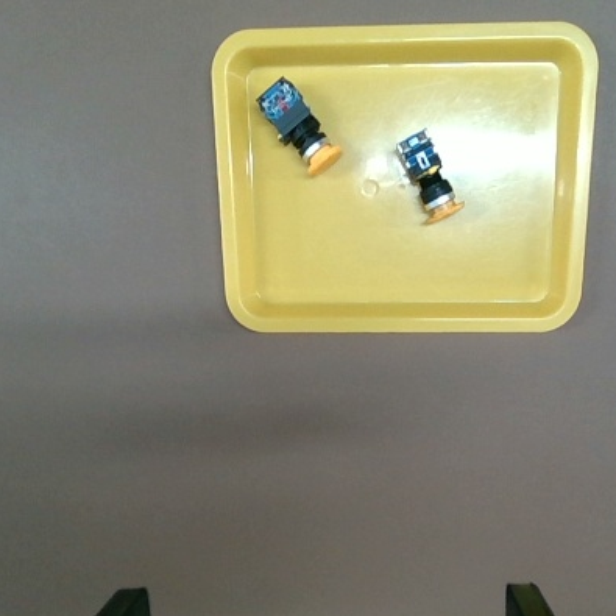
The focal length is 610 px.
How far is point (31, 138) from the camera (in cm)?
56.9
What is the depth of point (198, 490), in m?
0.65
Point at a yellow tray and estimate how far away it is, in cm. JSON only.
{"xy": [334, 265], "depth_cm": 58.6}
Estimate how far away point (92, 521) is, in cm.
66.8
